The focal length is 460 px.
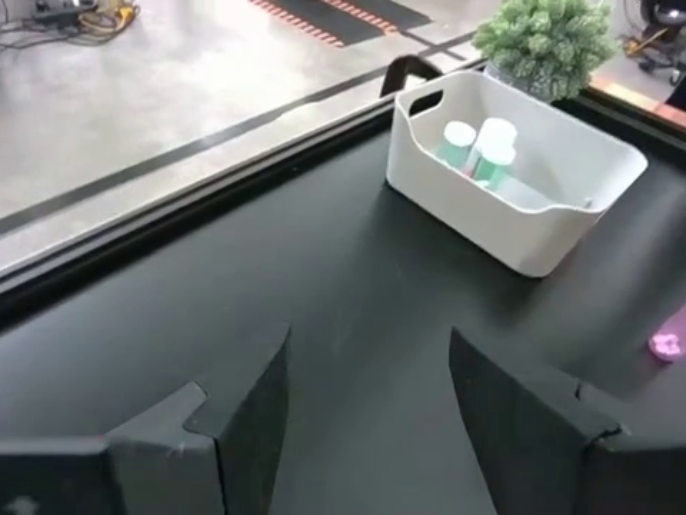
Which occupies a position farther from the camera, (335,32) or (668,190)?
(335,32)

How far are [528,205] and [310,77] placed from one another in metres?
2.05

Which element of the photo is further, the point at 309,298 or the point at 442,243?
the point at 442,243

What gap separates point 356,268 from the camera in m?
0.37

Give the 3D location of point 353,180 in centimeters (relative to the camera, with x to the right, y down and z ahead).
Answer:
(1.0, -7.3, 44.6)

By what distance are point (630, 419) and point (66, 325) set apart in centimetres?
31.7

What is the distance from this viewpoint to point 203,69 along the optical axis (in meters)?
2.21

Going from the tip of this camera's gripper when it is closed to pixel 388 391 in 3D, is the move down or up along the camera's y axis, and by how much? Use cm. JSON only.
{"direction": "down", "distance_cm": 6.6}

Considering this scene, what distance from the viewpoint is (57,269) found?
0.31 metres

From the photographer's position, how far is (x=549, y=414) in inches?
2.65

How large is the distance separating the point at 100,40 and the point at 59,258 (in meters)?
2.45

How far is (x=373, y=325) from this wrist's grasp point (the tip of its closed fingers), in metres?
0.22

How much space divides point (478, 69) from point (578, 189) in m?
0.29

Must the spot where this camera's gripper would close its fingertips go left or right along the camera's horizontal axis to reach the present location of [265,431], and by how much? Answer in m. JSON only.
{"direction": "left", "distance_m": 0.021}

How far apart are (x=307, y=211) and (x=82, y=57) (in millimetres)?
2260

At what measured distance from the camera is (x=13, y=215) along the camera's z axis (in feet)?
4.61

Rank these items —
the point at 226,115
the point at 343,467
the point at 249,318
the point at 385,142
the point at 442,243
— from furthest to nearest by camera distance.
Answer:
the point at 226,115
the point at 385,142
the point at 442,243
the point at 249,318
the point at 343,467

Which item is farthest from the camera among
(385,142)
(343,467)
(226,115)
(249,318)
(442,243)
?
(226,115)

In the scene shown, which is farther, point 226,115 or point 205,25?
point 205,25

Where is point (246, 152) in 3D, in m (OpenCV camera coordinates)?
(-0.378, -0.409, 1.798)

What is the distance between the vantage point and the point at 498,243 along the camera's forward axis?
0.39 m

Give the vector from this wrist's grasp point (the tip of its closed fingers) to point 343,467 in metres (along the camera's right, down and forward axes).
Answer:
(-0.007, 0.098, 0.149)

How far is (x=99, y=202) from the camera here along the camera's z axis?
1.50m

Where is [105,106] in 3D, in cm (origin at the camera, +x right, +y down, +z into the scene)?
(-98.4, -62.3, 188.0)

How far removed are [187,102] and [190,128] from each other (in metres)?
0.21

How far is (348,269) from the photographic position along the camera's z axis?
1.199ft

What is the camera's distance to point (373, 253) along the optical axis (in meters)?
0.38
